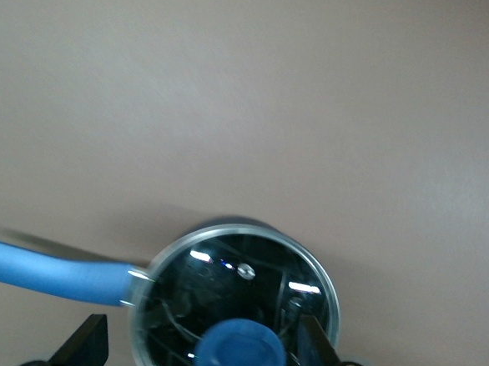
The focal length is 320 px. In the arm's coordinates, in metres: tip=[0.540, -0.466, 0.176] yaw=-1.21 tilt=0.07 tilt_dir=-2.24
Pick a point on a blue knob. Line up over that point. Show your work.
Blue knob: at (239, 358)
Going straight down, the gripper lands at: (207, 254)
Error right in the picture ≈ 0.021 m
Error up in the picture ≈ -0.054 m
Picture right, in the arm's axes = (cos(yaw), sin(yaw)) = (cos(-1.21), sin(-1.21)) = (0.353, -0.936)
Picture up, in the arm's axes = (-sin(yaw), cos(yaw)) = (0.936, 0.353)
Move = error right × picture right + error up × picture up = 0.021 × (0.353, -0.936) + (-0.054) × (0.936, 0.353) = (-0.043, -0.039) m
Target = tip + move = (0.540, -0.466) + (-0.043, -0.039) = (0.497, -0.505) m
Distance to move = √((-0.043)² + (-0.039)²) = 0.058 m
Lined up before moving (within 0.02 m)? 0.058 ≥ 0.02, so no
